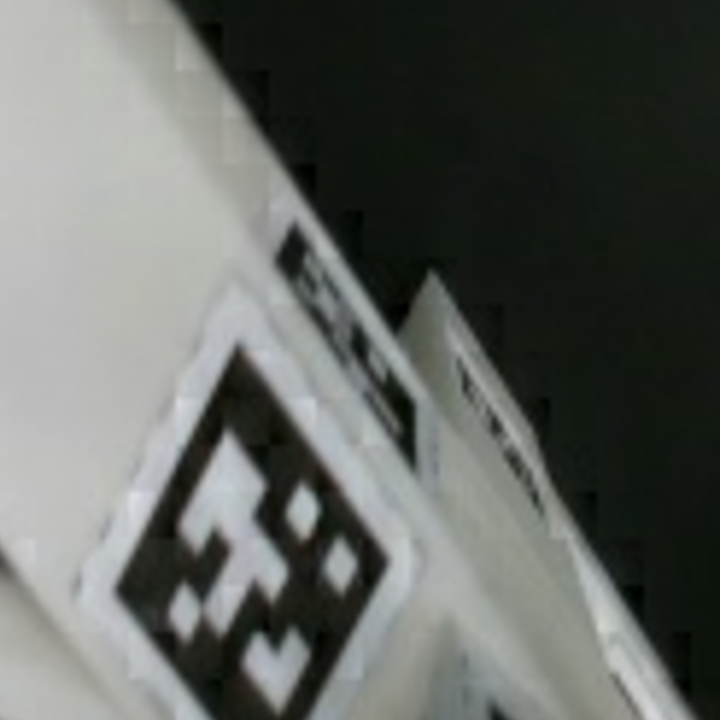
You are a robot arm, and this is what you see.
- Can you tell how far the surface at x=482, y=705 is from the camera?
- roughly 8.7 centimetres
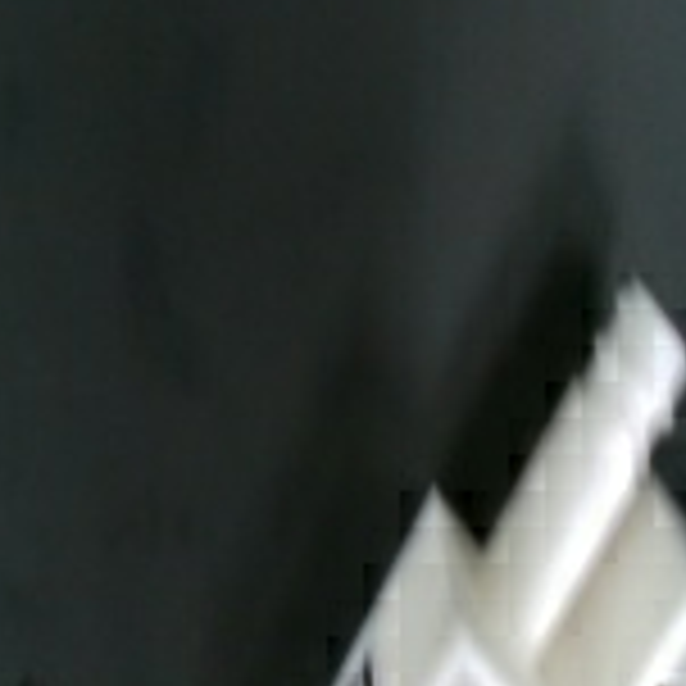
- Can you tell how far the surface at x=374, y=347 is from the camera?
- roughly 15.5 centimetres
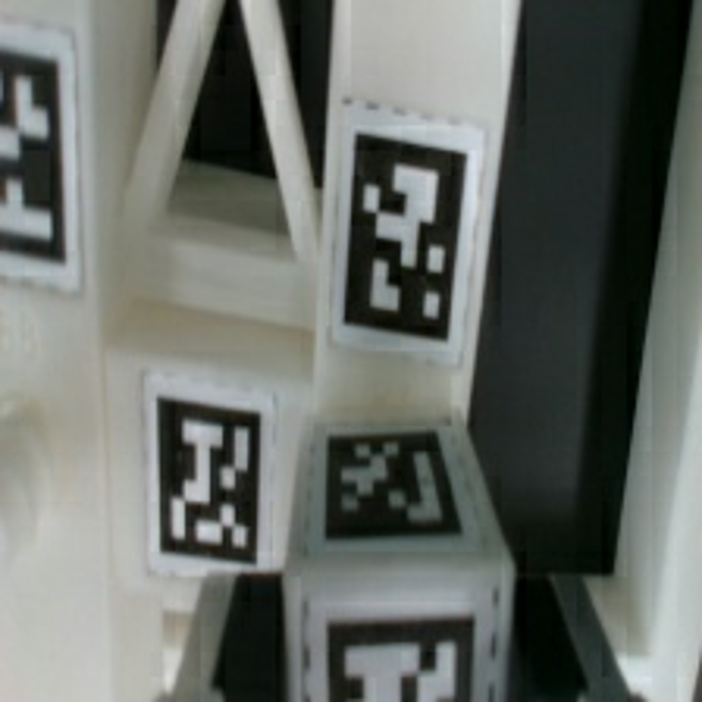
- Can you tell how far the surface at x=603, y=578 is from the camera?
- roughly 22.0 centimetres
